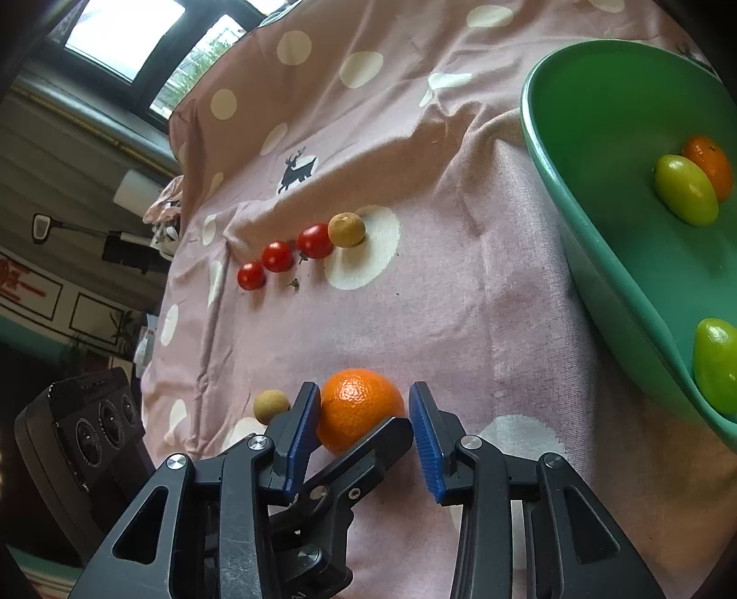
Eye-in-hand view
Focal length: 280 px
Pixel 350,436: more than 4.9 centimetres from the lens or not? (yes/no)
yes
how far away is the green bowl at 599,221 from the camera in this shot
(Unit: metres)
0.106
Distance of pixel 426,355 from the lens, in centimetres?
14.8
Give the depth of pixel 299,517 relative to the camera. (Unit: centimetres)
7.5
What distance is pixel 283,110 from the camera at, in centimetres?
38.9
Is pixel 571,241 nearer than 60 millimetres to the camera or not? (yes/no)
no
